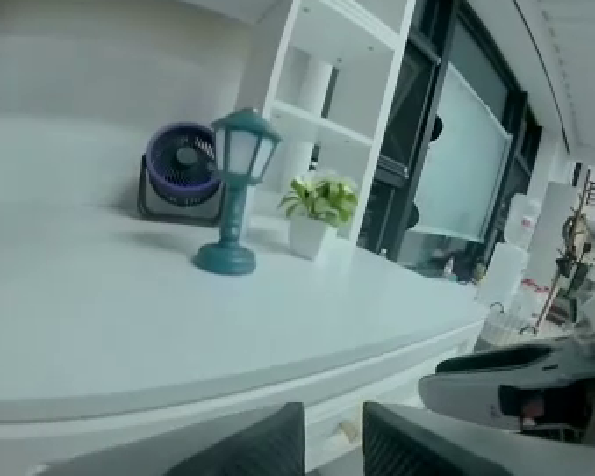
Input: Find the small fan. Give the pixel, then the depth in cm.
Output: (183, 173), 49.3 cm
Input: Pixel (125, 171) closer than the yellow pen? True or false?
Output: No yellow pen in this image.
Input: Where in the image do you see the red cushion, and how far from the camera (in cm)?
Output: Not in this picture.
